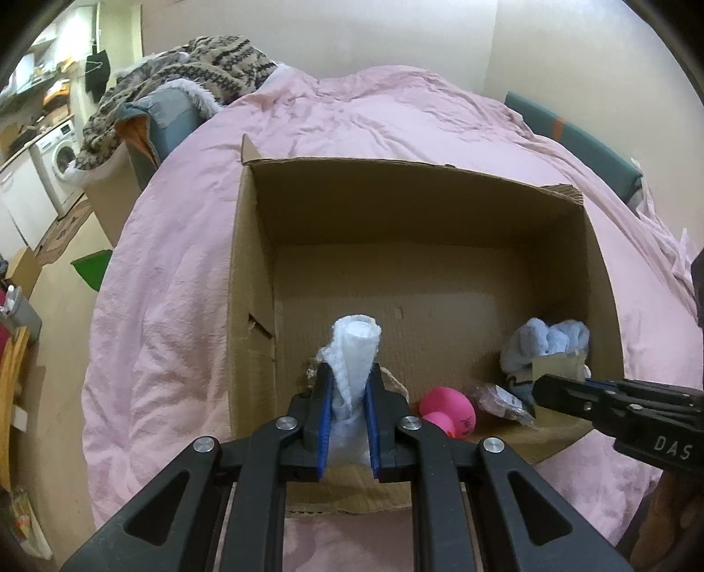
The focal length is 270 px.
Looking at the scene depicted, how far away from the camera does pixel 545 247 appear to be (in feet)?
0.754

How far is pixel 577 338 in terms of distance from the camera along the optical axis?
16.9 cm

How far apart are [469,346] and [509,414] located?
0.074 m

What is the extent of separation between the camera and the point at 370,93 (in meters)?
1.017

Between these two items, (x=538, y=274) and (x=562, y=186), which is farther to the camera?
(x=538, y=274)

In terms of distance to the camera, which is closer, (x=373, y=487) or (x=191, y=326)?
(x=373, y=487)

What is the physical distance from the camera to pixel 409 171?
150mm

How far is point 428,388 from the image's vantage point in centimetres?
20.7

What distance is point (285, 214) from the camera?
0.607 feet

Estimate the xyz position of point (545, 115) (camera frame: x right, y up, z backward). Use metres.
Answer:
(0.967, 0.906, -0.829)

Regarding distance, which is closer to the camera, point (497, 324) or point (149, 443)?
point (149, 443)

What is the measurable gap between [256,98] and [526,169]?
0.819 metres

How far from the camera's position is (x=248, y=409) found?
0.387 ft

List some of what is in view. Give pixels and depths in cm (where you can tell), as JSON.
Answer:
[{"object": "white rolled cloth", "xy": [354, 352], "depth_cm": 10.1}, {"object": "cardboard box", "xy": [251, 282], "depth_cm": 14.4}, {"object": "pink rubbery toy", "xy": [449, 416], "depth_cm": 16.5}, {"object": "patterned knit", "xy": [207, 66]}, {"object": "pink bedspread", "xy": [396, 119], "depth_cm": 78.6}]

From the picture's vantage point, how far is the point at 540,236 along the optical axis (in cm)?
22.9

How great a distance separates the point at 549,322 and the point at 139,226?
49.6 centimetres

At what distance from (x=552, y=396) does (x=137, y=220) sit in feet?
1.473

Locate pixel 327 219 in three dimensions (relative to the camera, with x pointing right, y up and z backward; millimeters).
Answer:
(-16, 60, -197)
